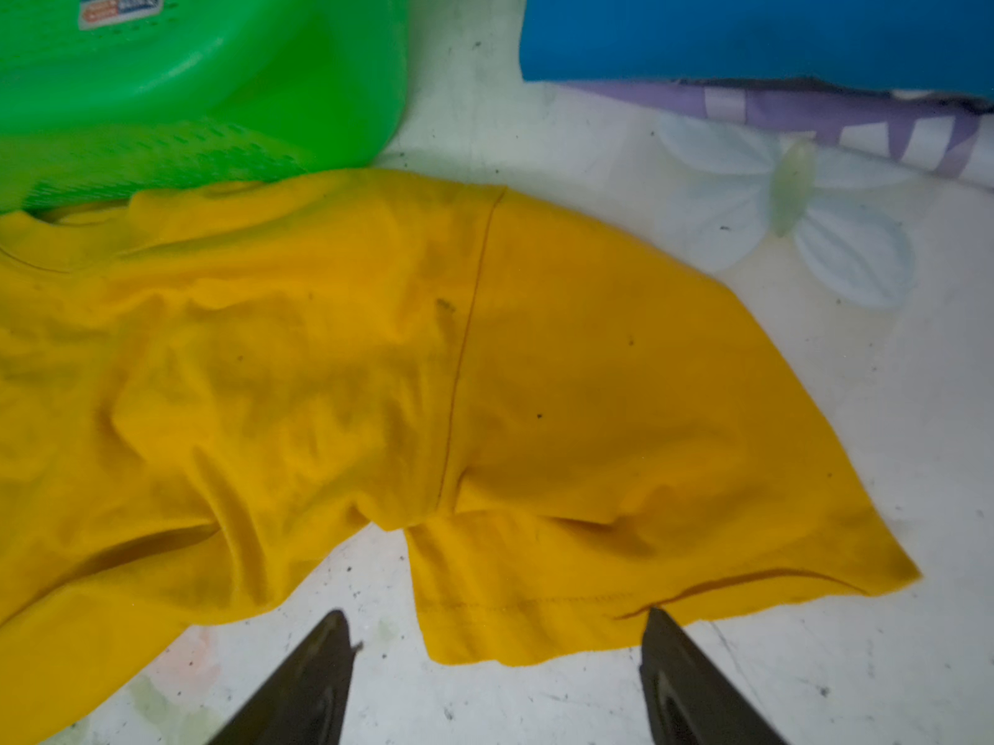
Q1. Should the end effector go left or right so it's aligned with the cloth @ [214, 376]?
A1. left

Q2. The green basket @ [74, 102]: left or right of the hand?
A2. left

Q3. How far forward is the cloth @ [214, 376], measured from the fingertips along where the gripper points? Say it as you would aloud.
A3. ten centimetres

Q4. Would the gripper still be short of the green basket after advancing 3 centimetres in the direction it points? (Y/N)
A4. Y

